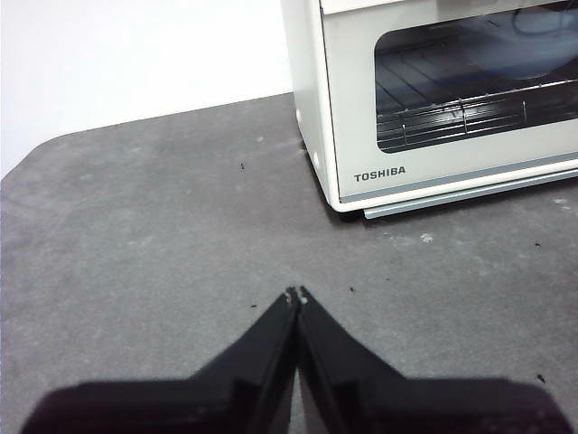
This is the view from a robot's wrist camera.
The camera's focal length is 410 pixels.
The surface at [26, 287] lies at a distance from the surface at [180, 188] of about 7.1 inches.
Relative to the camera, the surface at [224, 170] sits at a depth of 19.6 inches.
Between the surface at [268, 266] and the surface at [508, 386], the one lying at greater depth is the surface at [268, 266].
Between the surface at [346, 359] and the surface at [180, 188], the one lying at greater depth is the surface at [180, 188].
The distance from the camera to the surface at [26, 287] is 14.1 inches.
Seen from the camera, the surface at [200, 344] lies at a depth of 10.9 inches.
